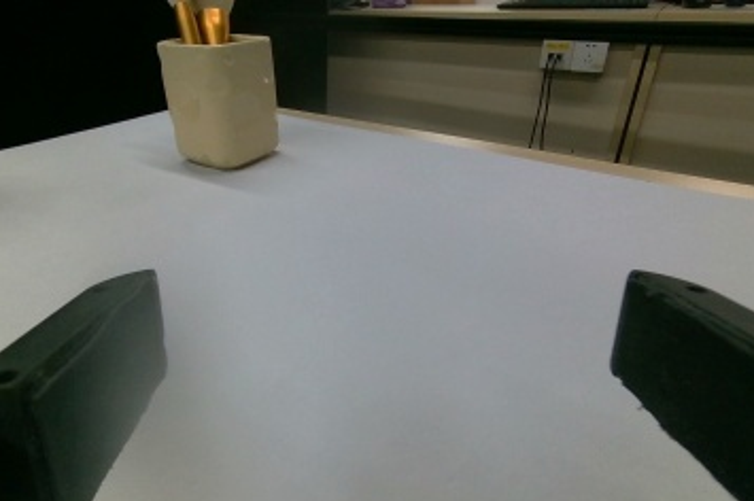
[request] I'm curious how wide the cup is.
[A] 10 cm [B] 14 cm
[reply] [A]
